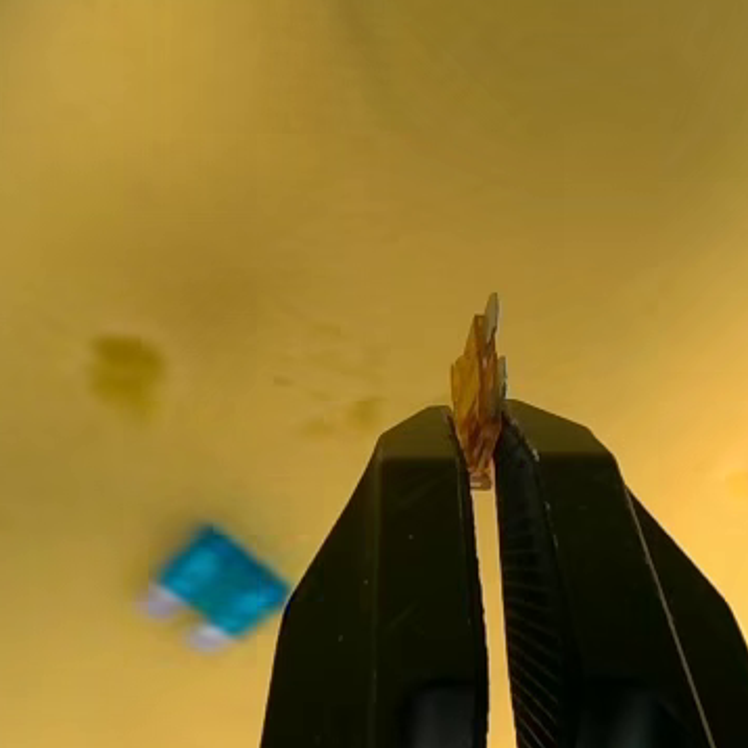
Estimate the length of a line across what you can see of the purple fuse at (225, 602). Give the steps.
True size ≈ 1.6 cm
Endpoints: (170, 560), (255, 625)
Apparent size = √((255 - 170)² + (625 - 560)²) = 107 px
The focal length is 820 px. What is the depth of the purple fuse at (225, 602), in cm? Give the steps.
Depth = focal length · true size / apparent size = 820 · 1.6 / 107 = 12.3 cm
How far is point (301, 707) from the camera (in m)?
0.059
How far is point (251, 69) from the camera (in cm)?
9.9
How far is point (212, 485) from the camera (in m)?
0.115
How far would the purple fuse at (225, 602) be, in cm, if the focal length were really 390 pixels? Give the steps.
Depth = focal length · true size / apparent size = 390 · 1.6 / 107 = 5.8 cm
